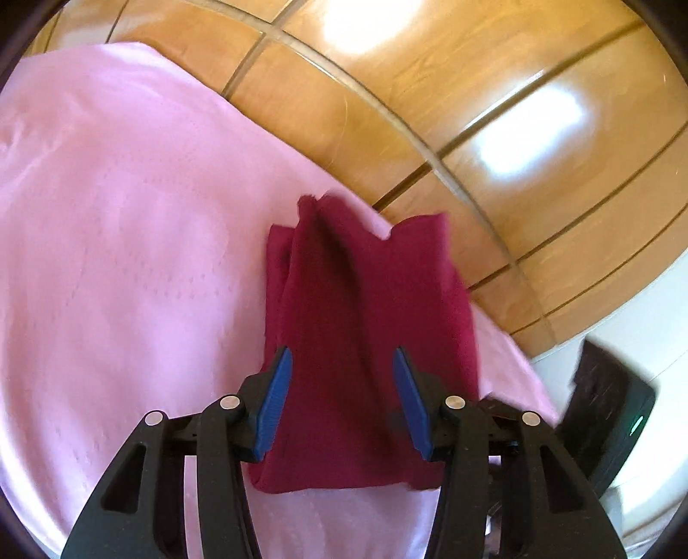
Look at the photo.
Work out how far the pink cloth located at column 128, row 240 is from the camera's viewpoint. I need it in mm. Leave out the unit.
144
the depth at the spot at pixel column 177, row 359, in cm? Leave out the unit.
14.0
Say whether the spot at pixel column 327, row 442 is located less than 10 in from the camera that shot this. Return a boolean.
true
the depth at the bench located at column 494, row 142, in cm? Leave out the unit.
40.2
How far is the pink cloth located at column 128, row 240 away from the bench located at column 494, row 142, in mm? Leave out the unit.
574
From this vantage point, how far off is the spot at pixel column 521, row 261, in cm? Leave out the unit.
62.1
